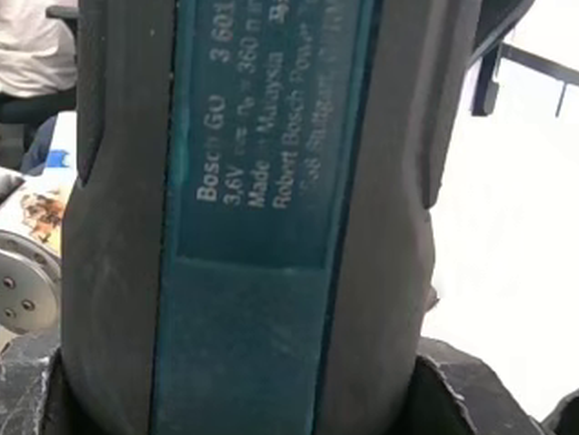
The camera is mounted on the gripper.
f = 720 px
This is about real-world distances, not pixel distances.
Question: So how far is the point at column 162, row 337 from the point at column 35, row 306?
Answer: About 21.8 cm.

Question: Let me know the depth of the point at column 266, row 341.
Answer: About 6.3 cm.

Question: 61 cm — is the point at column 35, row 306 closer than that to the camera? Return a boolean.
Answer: True

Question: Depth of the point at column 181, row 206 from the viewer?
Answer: About 6.0 cm.

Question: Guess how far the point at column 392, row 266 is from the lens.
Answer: About 6.5 cm.

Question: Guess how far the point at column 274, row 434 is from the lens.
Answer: About 6.6 cm.

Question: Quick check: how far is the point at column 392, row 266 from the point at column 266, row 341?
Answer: About 1.3 cm.

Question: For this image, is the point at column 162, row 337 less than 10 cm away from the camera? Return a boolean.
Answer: True

